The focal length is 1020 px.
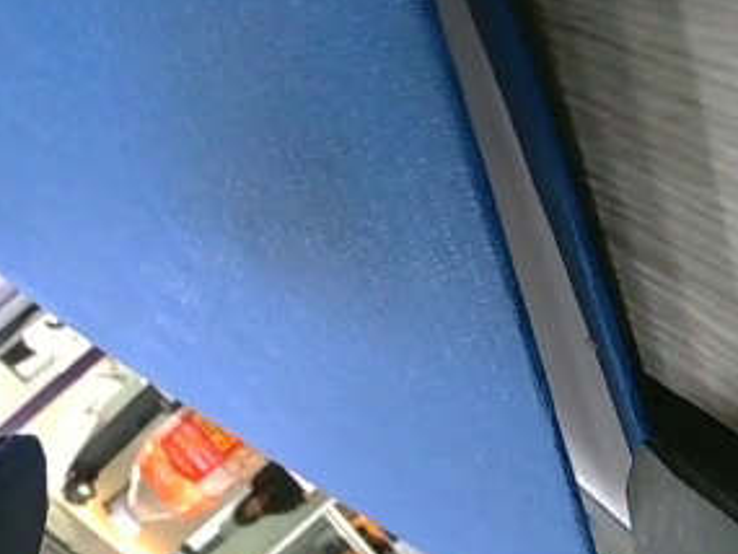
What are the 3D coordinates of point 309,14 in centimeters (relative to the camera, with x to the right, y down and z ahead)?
(-0.6, -2.5, 9.9)

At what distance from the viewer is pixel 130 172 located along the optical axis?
16.9 cm

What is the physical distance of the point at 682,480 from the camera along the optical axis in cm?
12.5

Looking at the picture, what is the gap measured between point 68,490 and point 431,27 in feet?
4.94

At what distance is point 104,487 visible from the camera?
1.47 metres

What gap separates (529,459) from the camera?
15.2 cm

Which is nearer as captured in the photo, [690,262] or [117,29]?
[690,262]

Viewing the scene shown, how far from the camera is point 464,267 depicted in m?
0.12

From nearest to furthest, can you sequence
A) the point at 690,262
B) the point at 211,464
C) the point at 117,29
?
the point at 690,262
the point at 117,29
the point at 211,464

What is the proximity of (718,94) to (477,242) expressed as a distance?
0.04 meters

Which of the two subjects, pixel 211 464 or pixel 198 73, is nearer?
pixel 198 73

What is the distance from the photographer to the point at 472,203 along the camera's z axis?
0.350ft

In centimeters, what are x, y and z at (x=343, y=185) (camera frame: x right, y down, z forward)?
(-0.3, -1.1, 12.3)

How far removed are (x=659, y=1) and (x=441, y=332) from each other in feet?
0.21

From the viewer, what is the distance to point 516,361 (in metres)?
0.13

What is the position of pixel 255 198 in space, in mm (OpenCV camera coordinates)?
(-16, -11, 143)

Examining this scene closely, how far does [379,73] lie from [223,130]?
0.04 meters

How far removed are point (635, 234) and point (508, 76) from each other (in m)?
0.03

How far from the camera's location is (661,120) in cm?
9.4

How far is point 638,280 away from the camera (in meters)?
0.12

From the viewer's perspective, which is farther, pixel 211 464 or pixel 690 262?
pixel 211 464

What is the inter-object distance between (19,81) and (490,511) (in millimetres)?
112

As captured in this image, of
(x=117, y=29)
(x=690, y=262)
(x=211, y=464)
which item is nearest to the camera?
(x=690, y=262)
